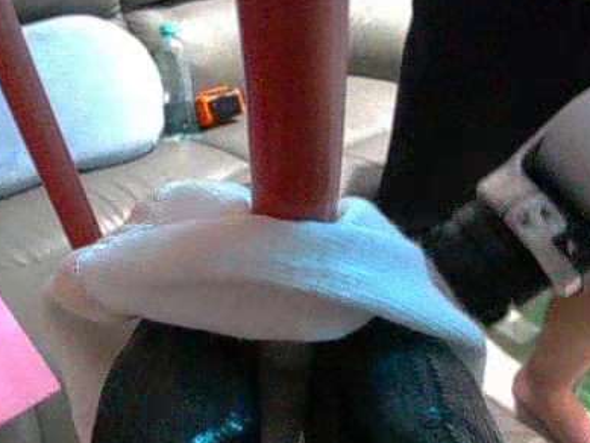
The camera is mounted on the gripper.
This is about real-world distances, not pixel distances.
[request] How far from pixel (116, 164) is pixel (311, 137)? Use a full sentence.
[reply] Measured point to point, pixel (311, 137) and pixel (116, 164) are 107.1 centimeters apart.
[request] How far is it from pixel (301, 311) over to pixel (119, 384)? Tell me briefly.
[reply] The distance of pixel (301, 311) from pixel (119, 384) is about 2.0 centimeters.
[request] Which one is more distant from the lens: pixel (401, 336) or pixel (417, 93)? Use a full sentence.
[reply] Between pixel (401, 336) and pixel (417, 93), the more distant from the lens is pixel (417, 93).
[request] How far away from the viewer does pixel (311, 137) sit? Tell me briefly.
[reply] The z-distance from the camera to pixel (311, 137) is 6.1 centimeters.
[request] Is the gap between the camera and pixel (119, 384) smaller than 10 centimeters? Return a boolean.
[reply] True
[request] At what distance from the camera does pixel (116, 164) appear? Use a full sentence.
[reply] Seen from the camera, pixel (116, 164) lies at a depth of 107.8 centimeters.
[request] Say how far pixel (401, 336) is from pixel (583, 386). Tell me briefly.
[reply] The straight-line distance between pixel (401, 336) and pixel (583, 386) is 143.0 centimeters.
[request] Is pixel (301, 311) nearer than 4.6 centimeters to the camera or not? Return a boolean.
[reply] False
